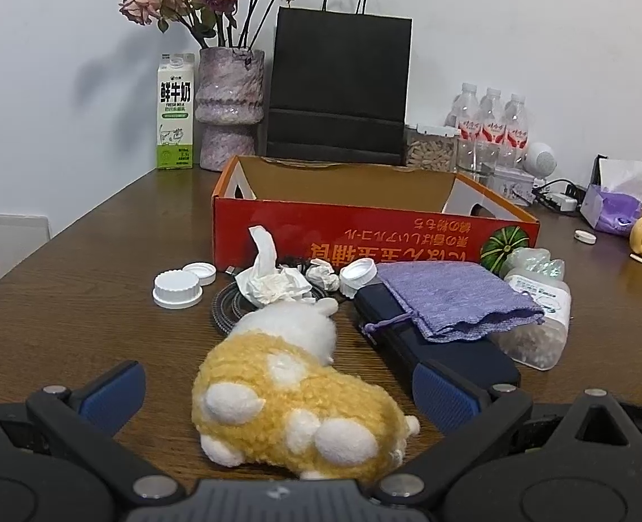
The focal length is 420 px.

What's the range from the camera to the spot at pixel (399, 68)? 28.0 inches
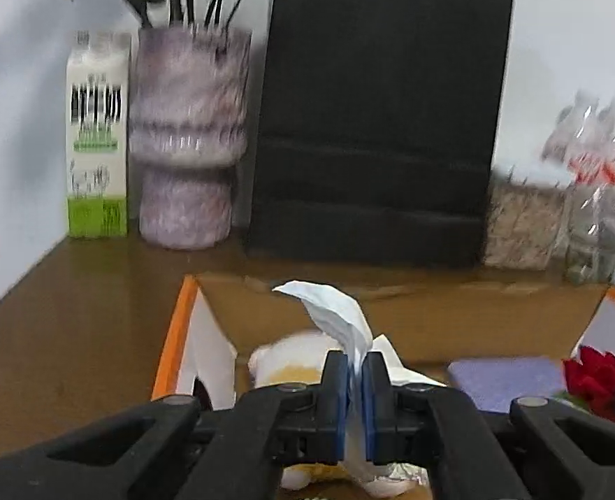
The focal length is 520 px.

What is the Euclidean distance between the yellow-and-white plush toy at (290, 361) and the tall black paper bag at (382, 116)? 12.5 inches
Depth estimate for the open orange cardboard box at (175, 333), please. 10.8 inches
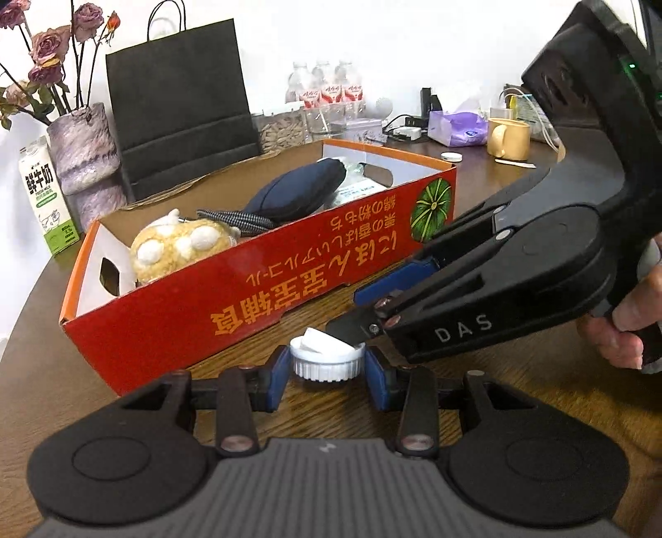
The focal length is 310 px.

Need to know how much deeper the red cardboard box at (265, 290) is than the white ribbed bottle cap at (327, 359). 2.0 inches
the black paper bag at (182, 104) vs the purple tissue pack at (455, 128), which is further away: the purple tissue pack
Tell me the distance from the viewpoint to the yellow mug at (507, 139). 19.5 inches
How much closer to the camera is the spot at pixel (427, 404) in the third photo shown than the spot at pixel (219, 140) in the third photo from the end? 27.0 inches
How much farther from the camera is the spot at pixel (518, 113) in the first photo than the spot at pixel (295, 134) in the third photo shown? 9.5 inches
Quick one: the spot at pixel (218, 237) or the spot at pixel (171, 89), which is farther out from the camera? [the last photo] the spot at pixel (171, 89)
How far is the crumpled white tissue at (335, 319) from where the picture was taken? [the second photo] 6.3 inches
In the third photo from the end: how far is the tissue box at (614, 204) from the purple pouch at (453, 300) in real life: 25.9 inches
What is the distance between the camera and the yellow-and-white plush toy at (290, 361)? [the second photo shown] 11.8 inches
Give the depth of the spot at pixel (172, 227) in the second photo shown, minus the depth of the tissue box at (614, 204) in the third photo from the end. -4.8 inches
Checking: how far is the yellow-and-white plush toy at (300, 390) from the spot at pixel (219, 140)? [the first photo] 26.8 inches
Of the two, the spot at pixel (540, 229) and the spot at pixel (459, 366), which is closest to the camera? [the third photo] the spot at pixel (540, 229)
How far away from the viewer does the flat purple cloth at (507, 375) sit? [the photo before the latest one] 14.3 inches
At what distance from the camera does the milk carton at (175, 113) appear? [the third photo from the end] 29.4 inches
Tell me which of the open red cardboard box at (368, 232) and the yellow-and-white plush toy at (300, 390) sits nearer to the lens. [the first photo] the yellow-and-white plush toy
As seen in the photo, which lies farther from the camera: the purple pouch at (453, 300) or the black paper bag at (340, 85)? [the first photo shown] the black paper bag
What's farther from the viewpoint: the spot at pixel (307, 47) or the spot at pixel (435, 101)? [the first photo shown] the spot at pixel (435, 101)
